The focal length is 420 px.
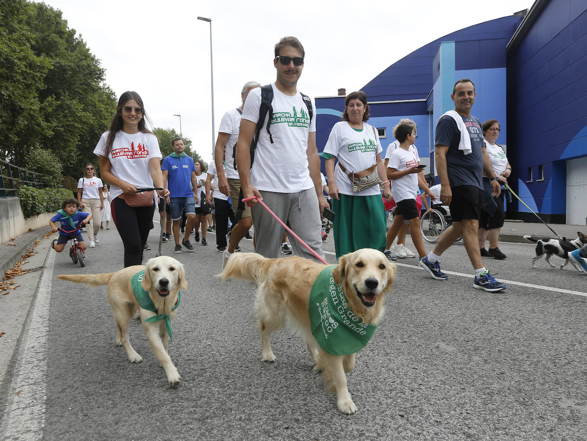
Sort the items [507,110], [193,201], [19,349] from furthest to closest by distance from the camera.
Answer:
[507,110]
[193,201]
[19,349]

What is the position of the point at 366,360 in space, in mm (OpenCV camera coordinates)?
(503, 968, 2893)

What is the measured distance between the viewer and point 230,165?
20.6 feet

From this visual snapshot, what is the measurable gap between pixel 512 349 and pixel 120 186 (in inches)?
135

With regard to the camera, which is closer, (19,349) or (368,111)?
(19,349)

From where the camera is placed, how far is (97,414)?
2.28 metres

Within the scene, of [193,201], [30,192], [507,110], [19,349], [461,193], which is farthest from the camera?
[507,110]

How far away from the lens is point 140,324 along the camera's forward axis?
155 inches

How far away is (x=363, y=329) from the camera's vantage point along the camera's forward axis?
228cm

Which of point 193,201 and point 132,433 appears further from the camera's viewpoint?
point 193,201

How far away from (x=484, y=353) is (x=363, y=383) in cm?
101

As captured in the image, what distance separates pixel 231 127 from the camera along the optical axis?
225 inches

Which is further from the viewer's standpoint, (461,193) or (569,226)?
(569,226)

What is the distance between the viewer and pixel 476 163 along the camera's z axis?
15.8ft

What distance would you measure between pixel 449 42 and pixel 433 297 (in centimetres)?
1923

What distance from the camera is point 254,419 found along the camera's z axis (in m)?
2.18

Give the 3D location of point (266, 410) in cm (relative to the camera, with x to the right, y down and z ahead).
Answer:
(-14, 102, 226)

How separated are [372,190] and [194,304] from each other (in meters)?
2.34

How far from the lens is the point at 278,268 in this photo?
278cm

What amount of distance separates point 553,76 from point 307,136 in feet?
52.6

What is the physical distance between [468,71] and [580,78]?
22.7ft

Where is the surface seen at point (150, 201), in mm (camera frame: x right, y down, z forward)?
(-1333, -182, 3963)

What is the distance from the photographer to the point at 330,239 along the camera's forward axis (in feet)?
35.2
